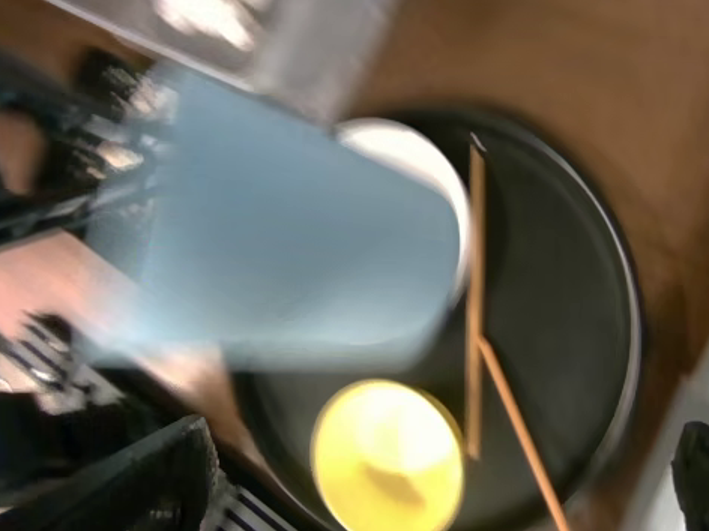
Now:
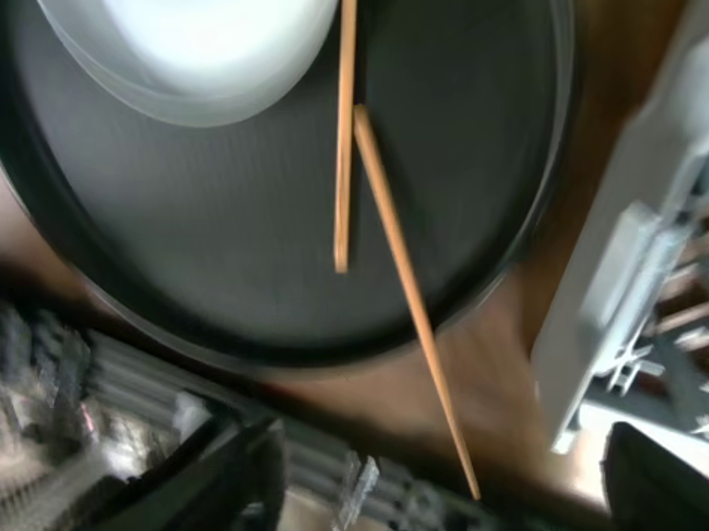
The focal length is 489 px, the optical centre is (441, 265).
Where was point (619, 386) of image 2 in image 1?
out of view
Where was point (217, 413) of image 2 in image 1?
out of view
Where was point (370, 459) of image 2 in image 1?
out of view
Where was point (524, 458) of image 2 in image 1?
out of view
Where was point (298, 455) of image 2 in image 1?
out of view
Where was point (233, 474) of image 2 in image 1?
on the gripper
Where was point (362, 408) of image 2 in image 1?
out of view
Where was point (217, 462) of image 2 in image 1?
on the gripper
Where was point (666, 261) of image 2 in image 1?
out of view
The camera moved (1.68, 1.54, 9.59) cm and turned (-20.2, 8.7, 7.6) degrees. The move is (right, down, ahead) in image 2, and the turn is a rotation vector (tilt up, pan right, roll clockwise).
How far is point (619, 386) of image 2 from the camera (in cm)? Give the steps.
Match in image 1: out of view, so can't triangulate
Depth by eye ~ 30.1 cm
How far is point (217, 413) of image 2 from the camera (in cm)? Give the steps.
Match in image 1: out of view, so can't triangulate
Depth by eye ~ 36.0 cm
